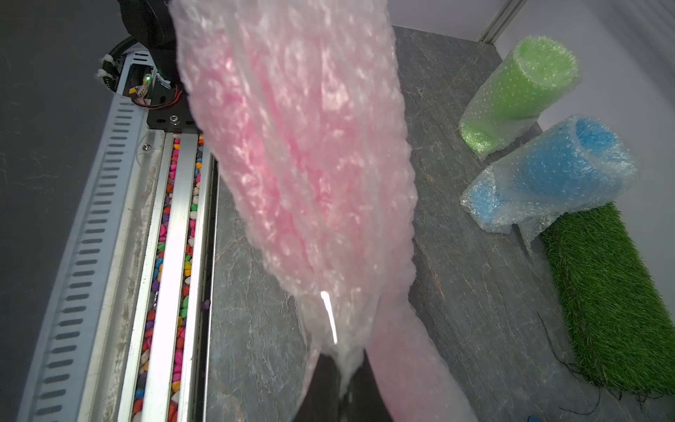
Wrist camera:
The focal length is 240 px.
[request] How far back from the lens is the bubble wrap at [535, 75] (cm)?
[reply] 32.3 centimetres
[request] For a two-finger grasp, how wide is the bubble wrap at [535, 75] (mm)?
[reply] 90 millimetres
